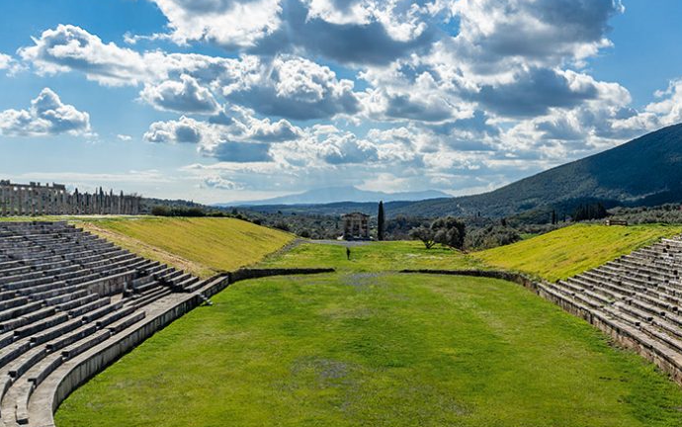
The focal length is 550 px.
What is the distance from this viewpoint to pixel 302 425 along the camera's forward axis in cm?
1208

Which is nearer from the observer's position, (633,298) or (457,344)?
(457,344)

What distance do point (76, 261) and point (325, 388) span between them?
15969 mm

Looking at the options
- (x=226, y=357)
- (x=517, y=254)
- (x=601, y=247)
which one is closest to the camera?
(x=226, y=357)

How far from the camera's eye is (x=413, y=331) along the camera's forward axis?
21.7m

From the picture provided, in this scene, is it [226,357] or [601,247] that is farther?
[601,247]

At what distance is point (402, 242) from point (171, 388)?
6218 centimetres

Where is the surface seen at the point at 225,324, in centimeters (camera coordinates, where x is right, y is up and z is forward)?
(-477, -468, 2323)

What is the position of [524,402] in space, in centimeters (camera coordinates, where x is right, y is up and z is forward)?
(459, -474, 1332)

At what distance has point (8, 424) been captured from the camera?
36.8ft

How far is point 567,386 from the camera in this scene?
1458 cm

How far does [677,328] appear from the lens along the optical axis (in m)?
18.1

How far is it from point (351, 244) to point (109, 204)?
28773 mm

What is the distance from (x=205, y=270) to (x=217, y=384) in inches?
821

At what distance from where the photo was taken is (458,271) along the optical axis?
140 ft

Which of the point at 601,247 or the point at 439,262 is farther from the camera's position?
the point at 439,262

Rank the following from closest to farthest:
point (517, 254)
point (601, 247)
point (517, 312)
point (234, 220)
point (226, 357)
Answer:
point (226, 357) < point (517, 312) < point (601, 247) < point (517, 254) < point (234, 220)

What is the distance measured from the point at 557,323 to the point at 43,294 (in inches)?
801

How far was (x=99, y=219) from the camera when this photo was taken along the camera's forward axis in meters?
38.5

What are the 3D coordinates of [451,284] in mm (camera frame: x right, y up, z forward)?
(7620, -4894, 37320)

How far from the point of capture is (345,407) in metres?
13.1

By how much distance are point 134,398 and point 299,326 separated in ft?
30.3

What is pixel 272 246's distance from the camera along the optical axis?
6090cm
